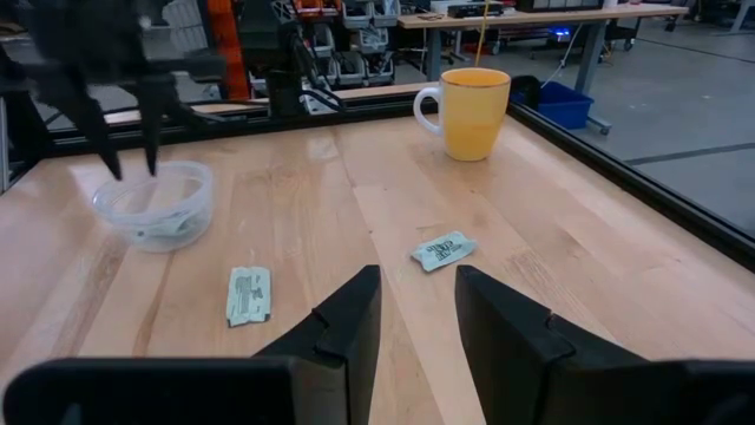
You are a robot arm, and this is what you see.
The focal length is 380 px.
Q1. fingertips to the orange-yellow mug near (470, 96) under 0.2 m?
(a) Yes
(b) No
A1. b

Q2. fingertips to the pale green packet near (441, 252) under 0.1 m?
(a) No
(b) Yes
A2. a

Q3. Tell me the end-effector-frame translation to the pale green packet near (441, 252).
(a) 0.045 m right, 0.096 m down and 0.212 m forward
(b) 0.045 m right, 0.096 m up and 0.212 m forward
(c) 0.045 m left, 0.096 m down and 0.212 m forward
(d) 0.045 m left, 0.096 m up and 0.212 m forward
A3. a

